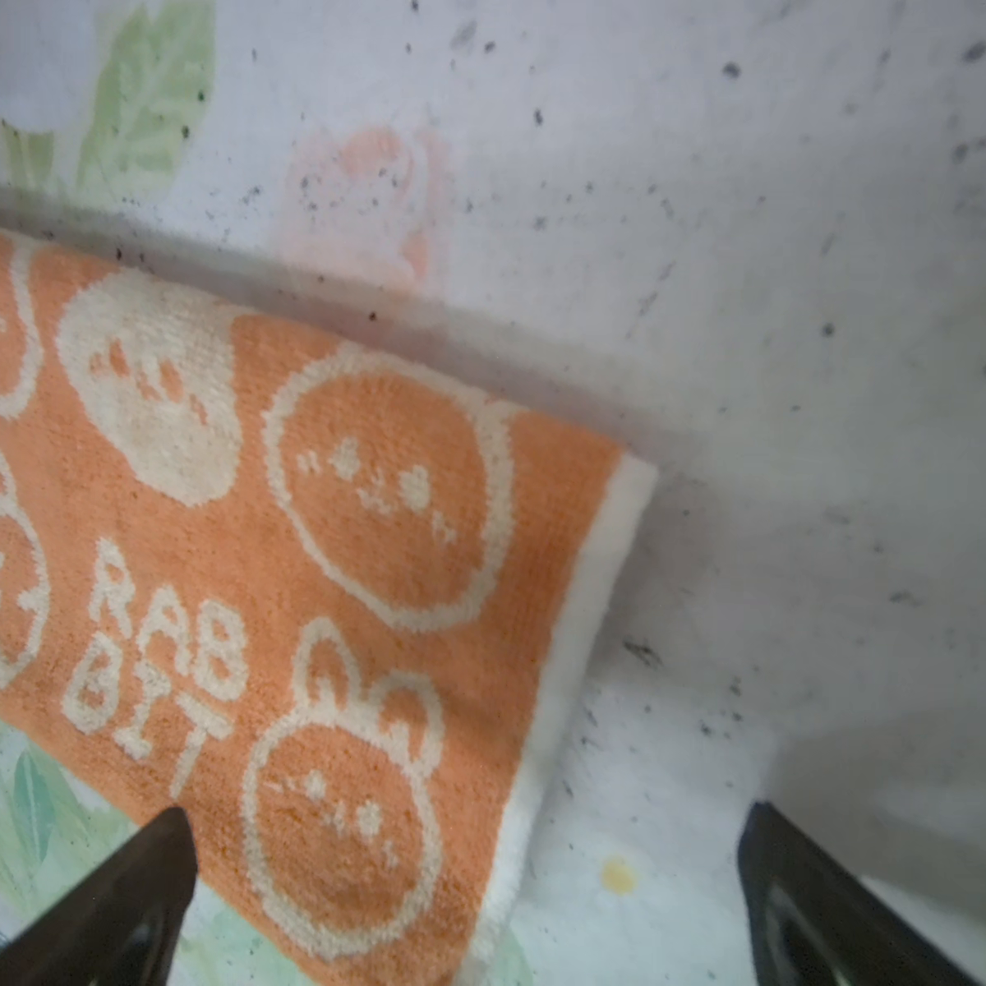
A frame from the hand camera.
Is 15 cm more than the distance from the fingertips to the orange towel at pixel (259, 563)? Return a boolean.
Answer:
True
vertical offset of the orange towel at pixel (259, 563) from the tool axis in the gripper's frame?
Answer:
2.7 cm up
